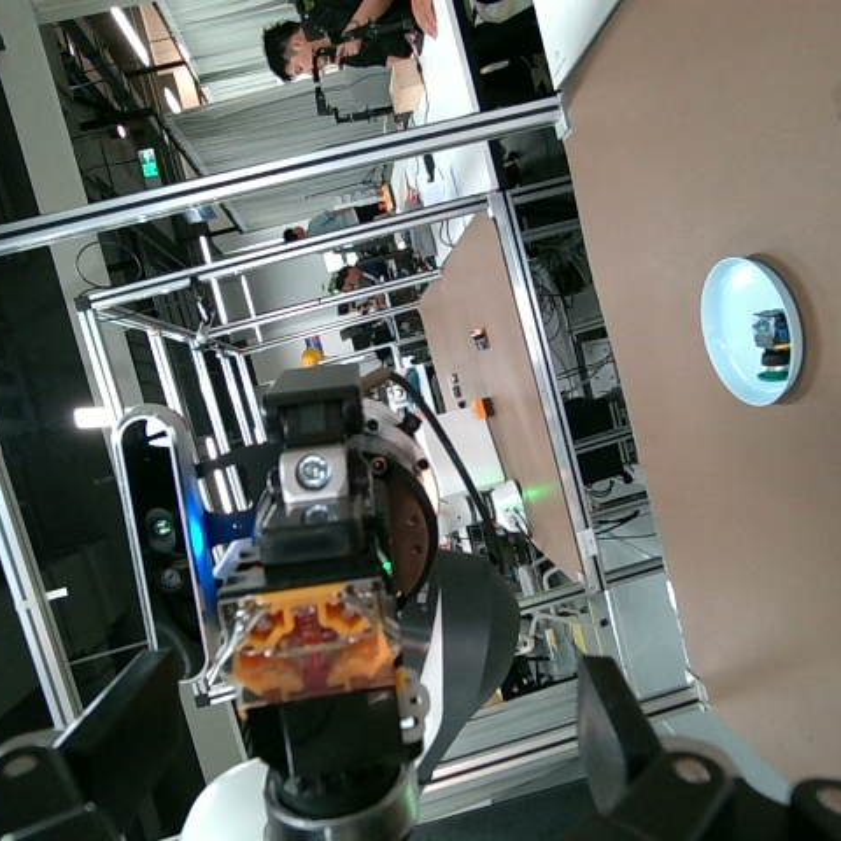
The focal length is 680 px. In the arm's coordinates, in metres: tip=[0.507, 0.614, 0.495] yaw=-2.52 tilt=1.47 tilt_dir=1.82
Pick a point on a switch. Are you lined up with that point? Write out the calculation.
Switch: at (310, 640)
Spot straight below the gripper: (383, 670)
Offset right in the picture ≈ -0.012 m
Offset up in the picture ≈ 0.015 m
Picture right, in the arm's axes = (cos(yaw), sin(yaw)) = (cos(-2.52), sin(-2.52)) = (-0.813, -0.582)
Picture up, in the arm's axes = (-sin(yaw), cos(yaw)) = (0.582, -0.813)
Move = offset right × picture right + offset up × picture up = -0.012 × (-0.813, -0.582) + 0.015 × (0.582, -0.813) = (0.018, -0.005) m
Target = tip + move = (0.507, 0.614) + (0.018, -0.005) = (0.525, 0.609) m
Distance to move = √(0.018² + (-0.005)²) = 0.019 m
Lined up (within 0.02 m)? 0.019 < 0.02, so yes
